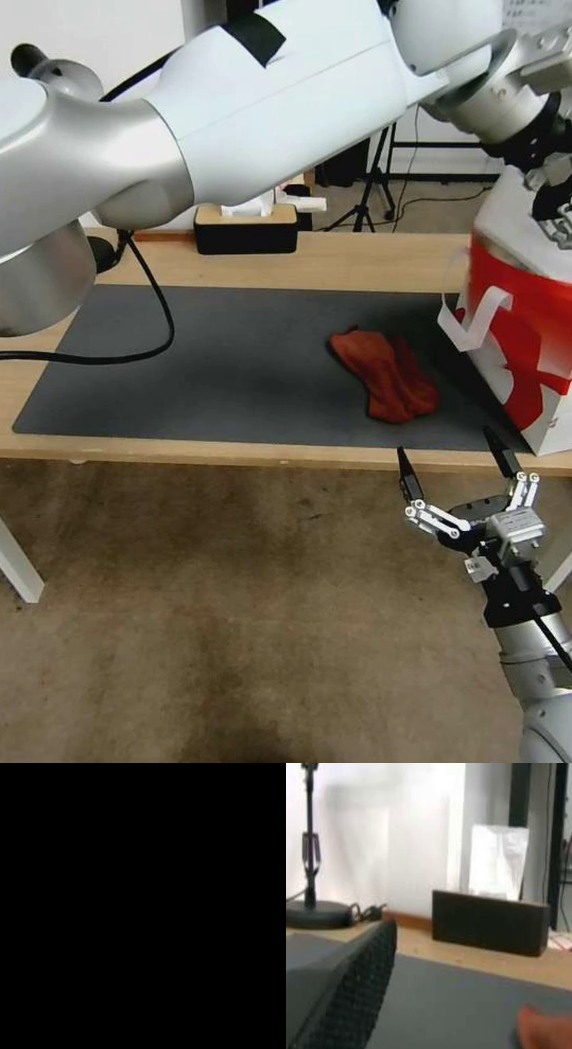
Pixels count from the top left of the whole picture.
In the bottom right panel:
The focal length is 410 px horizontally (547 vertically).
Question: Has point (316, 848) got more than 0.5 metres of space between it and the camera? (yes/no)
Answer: yes

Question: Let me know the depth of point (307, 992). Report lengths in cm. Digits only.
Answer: 9.4

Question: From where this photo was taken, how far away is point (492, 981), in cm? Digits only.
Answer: 62.7

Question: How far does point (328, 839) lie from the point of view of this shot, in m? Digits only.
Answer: 1.111

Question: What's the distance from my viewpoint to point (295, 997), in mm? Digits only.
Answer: 93

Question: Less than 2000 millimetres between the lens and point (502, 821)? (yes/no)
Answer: yes

